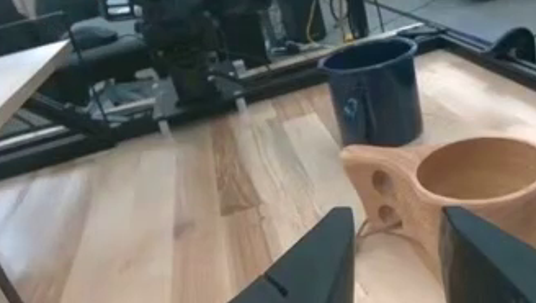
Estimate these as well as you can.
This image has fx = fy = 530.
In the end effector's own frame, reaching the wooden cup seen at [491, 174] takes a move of 3.6 inches to the right, 3.9 inches down and 9.4 inches forward.
